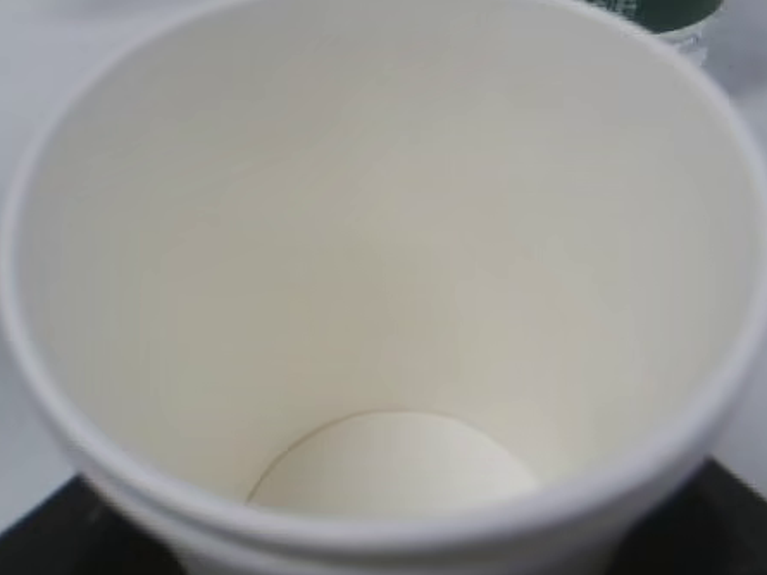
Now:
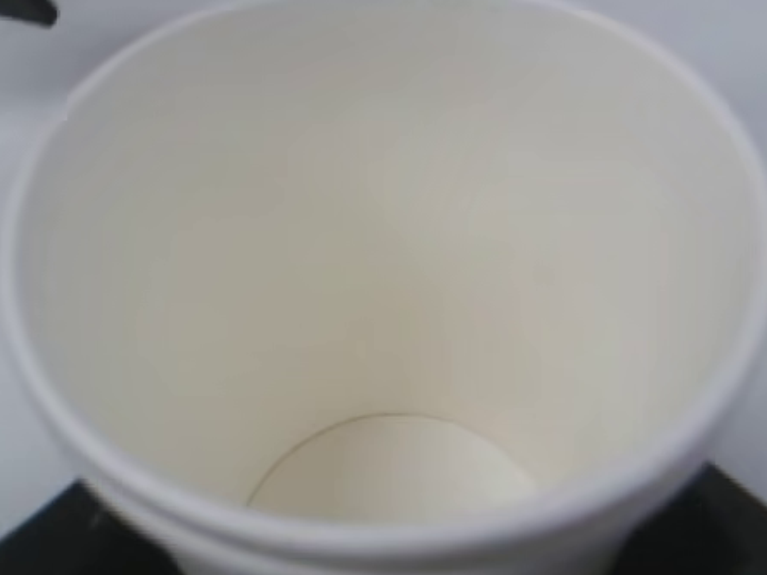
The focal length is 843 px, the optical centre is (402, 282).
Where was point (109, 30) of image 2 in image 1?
out of view
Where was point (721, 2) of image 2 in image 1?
out of view
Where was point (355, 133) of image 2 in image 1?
out of view
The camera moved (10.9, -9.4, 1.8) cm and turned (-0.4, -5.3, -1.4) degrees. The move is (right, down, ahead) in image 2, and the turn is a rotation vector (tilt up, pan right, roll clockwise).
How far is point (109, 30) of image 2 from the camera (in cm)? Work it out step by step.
Match in image 1: out of view, so can't triangulate
Depth ≈ 39.3 cm
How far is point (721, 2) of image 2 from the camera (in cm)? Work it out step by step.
Match in image 1: out of view, so can't triangulate
Depth ≈ 37.5 cm
